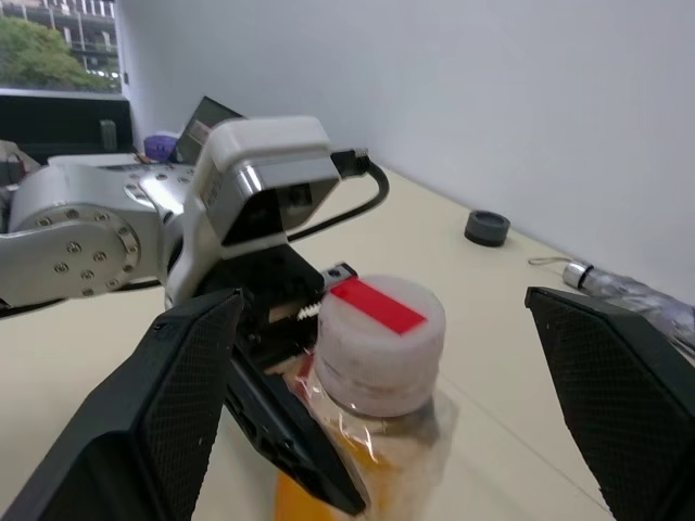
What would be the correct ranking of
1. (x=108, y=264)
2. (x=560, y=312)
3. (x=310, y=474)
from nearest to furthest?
(x=560, y=312) → (x=310, y=474) → (x=108, y=264)

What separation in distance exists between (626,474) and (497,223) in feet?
2.016

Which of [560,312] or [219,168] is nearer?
[560,312]

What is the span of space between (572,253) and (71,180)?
652 mm

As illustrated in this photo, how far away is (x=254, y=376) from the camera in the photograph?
6.00 inches

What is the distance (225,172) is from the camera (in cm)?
14.9

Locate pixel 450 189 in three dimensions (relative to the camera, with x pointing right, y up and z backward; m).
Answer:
(0.201, 0.134, -0.794)

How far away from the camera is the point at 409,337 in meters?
0.129

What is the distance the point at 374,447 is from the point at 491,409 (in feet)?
0.843

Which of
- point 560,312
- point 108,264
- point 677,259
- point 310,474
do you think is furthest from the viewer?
point 677,259

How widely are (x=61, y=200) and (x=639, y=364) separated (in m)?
0.226

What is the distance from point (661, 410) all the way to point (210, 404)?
7.4 cm

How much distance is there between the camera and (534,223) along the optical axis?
681mm

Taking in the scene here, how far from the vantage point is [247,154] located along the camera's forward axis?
0.146 m

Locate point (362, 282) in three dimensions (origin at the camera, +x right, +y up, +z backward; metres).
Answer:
(0.007, -0.008, -0.155)

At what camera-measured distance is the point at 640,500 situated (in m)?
0.066

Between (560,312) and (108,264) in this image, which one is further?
(108,264)

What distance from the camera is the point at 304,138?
0.160 metres

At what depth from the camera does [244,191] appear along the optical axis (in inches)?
5.72

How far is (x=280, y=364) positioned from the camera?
0.181 metres

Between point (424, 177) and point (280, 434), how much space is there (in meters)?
0.754

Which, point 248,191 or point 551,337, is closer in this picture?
point 551,337

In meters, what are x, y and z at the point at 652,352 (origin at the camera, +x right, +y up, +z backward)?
(0.050, -0.015, -0.068)
